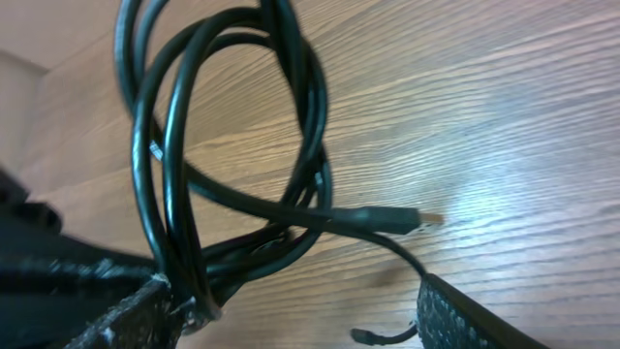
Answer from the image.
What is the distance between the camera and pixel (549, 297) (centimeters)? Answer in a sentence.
Along the camera's viewing axis, pixel (549, 297) is 24.9 centimeters out.

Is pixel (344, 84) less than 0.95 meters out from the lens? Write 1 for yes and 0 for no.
1

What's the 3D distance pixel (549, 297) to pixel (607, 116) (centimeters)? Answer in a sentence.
Pixel (549, 297) and pixel (607, 116) are 15.5 centimeters apart.

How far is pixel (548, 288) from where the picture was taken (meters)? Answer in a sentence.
The z-distance from the camera to pixel (548, 288) is 0.250 meters.

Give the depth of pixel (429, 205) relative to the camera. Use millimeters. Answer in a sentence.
Along the camera's viewing axis, pixel (429, 205) is 309 millimeters out.

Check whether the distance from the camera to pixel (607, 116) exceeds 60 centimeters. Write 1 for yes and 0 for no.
0

